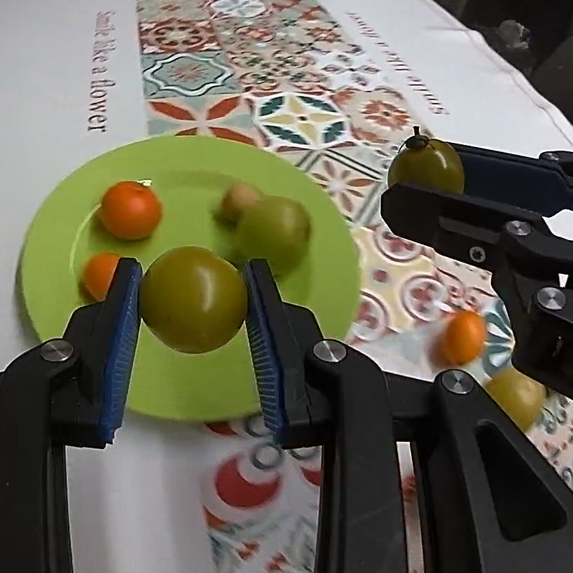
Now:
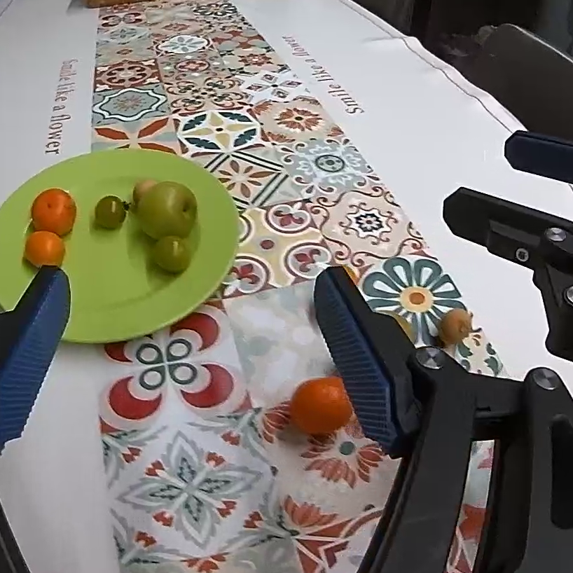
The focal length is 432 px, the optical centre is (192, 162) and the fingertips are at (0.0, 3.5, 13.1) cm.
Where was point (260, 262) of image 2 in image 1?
[376, 299]
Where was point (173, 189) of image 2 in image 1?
[294, 209]
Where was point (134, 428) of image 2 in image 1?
[248, 519]
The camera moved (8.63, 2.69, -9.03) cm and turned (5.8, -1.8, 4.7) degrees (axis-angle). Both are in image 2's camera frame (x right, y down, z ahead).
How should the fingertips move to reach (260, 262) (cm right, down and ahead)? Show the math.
Same point in image 1: (376, 299)
Lens distortion: too large to triangulate
Estimated depth ≈ 33.9 cm
Right of the camera ≈ 5.6 cm
Down from the camera ≈ 8.1 cm
From the fingertips = (right, down, depth) − fingertips = (5.6, 8.1, 33.9) − (0.0, 3.5, 13.1) = (5.6, 4.6, 20.8) cm
Between the fingers? no
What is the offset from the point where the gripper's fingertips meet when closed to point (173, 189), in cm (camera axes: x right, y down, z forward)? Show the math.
Same point in image 1: (294, 209)
Lens distortion: small
With the camera's turn undone = (294, 209) rotated by (-5.8, 1.8, -4.7) degrees = (316, 245)
Parallax in x = 316 − 173 = 143 px
Pixels from centre = 316 − 192 = 124 px
Depth = (focal length × move right − pixels from centre × move ahead) / parallax = (432 × 8.63 − 124 × (-9.03)) / 143 = (3728.16 − (-1119.72)) / 143 = 4847.88 / 143 = 33.9 cm
Right of the camera = (x − centre x) × depth / focal length = (173 − 192) × 33.9 / 432 = -1.5 cm
Down from the camera = (y − centre y) × depth / focal length = (189 − 162) × 33.9 / 432 = 2.1 cm
From the fingertips = (right, down, depth) − fingertips = (-1.5, 2.1, 33.9) − (0.0, 3.5, 13.1) = (-1.5, -1.4, 20.8) cm
Between the fingers? no
